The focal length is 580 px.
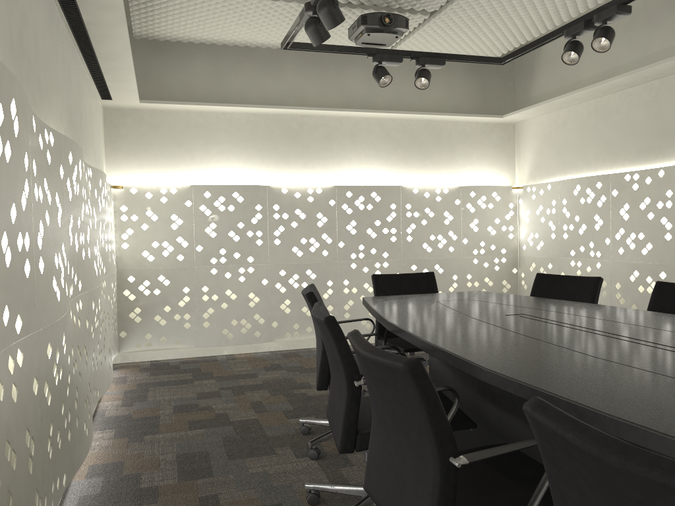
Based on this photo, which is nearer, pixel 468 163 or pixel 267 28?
pixel 267 28

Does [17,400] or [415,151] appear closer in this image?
[17,400]

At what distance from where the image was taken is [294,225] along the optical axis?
199 inches

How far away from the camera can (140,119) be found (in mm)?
4657

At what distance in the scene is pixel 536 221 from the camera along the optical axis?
524cm

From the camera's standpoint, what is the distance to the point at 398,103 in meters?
5.29

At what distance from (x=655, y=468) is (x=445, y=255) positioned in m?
4.66

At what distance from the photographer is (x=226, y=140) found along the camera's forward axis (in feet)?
15.9

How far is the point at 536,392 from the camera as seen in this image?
52.9 inches

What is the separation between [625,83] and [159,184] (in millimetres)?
3576

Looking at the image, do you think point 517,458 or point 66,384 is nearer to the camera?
point 517,458

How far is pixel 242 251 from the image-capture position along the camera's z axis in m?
4.79

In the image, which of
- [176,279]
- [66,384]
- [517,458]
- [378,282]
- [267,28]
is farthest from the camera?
[176,279]

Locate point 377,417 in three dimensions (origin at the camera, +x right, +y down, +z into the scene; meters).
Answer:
(0.10, 0.43, 1.51)

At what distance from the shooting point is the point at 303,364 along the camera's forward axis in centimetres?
449

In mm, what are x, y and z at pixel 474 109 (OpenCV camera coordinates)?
(1289, -1357, 5507)

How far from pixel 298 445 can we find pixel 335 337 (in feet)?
3.81

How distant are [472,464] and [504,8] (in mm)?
3334

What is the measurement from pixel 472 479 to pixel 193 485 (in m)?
1.34

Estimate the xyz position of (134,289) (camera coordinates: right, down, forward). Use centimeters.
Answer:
(-158, 28, 454)

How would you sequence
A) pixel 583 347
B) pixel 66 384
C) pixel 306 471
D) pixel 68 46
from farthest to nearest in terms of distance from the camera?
1. pixel 68 46
2. pixel 306 471
3. pixel 66 384
4. pixel 583 347

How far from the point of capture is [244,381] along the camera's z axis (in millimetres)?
4030

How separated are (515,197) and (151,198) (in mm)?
3267
